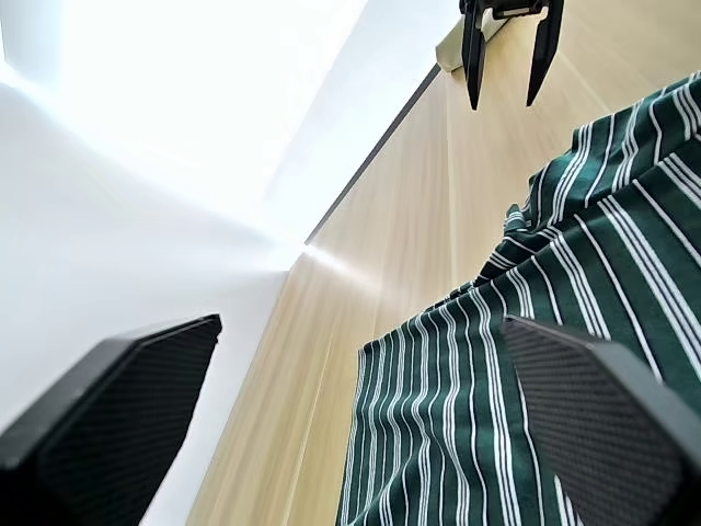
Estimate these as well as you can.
- From this vantage point, how far off is the spot at (181, 237), in centimetres?
- It's about 85.6 cm away.
- For this photo, is the spot at (7, 163) or the spot at (512, 238) closer to the camera?
- Pretty sure it's the spot at (512, 238).
- From this vantage point, how far off is the spot at (502, 355), in centimetres?
- Approximately 23.4 cm.
- Where along the depth axis is the spot at (597, 473), counting from the camera, in centimetres?
- 5.8 cm.
- From this vantage point, how far off is the spot at (560, 339), in centimetres?
- Maybe 6.7 cm.
- Estimate the distance between the camera and the spot at (263, 398). In centimetres, please.
- It's about 65.4 cm away.
- For the log: distance between the spot at (263, 398) and the spot at (502, 355), in centimetres?
- The distance is about 53.6 cm.
